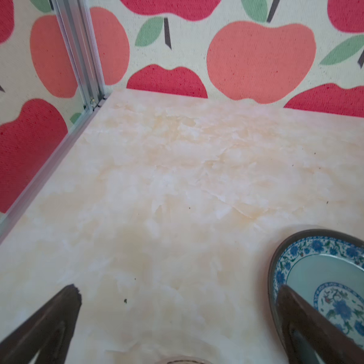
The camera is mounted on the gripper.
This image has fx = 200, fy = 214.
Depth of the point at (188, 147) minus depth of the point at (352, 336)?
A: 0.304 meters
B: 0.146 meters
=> B
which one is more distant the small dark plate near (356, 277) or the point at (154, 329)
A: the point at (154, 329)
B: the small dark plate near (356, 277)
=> B
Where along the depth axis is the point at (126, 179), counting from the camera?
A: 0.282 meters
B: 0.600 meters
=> A
